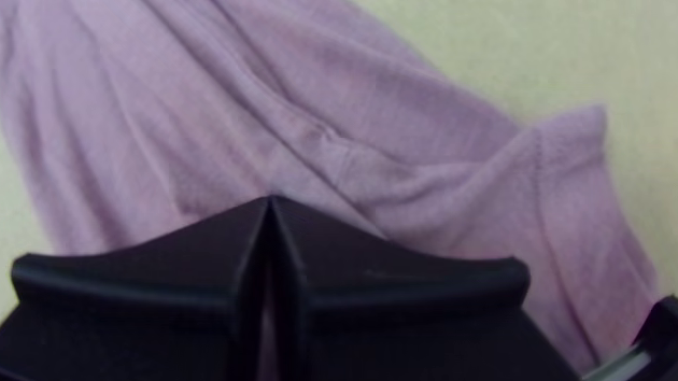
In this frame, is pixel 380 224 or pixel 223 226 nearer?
pixel 223 226

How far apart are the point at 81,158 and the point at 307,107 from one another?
86 mm

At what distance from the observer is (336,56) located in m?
0.112

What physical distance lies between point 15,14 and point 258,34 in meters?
0.148

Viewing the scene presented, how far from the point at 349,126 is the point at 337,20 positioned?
3.9 cm

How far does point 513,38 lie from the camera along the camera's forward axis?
124 millimetres

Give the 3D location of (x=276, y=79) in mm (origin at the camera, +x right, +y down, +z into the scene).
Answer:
(-20, -35, 113)

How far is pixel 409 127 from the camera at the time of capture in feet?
0.364

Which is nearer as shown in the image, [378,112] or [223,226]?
[223,226]

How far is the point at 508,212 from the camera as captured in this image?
0.107 meters

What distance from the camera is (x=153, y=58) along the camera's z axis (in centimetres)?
11.0

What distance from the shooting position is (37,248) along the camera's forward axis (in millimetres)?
124

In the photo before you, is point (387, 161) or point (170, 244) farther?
point (387, 161)

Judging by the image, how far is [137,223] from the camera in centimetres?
10.9

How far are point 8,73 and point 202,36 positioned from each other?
0.111 metres

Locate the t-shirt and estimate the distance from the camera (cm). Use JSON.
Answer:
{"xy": [186, 98], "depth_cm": 10.8}

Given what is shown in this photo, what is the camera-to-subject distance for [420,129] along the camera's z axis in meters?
0.111

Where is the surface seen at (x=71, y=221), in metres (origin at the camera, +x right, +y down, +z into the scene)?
(-0.094, 0.016, 0.108)
